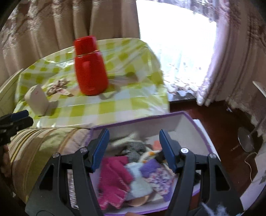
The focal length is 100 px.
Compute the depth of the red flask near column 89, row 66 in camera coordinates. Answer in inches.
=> About 12 inches from the camera.
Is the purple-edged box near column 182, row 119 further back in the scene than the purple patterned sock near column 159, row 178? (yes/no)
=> Yes
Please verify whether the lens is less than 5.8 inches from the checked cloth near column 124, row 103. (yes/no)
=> No
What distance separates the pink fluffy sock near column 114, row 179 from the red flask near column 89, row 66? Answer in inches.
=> I'd say 13 inches.
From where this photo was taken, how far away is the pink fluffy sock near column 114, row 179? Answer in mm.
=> About 187 millimetres.
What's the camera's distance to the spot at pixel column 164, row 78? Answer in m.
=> Looks like 1.03 metres.
